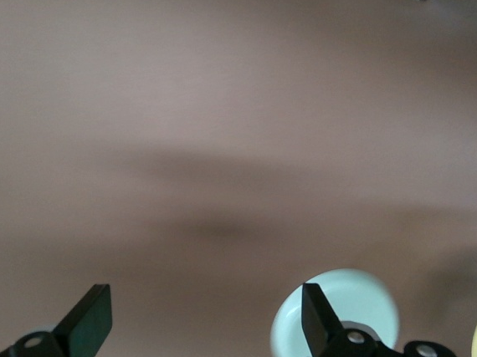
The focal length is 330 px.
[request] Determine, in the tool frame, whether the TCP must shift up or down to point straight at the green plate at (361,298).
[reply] down
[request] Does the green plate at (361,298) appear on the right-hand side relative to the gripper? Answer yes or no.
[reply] Yes
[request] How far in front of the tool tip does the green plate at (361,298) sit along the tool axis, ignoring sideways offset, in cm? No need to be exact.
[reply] 27
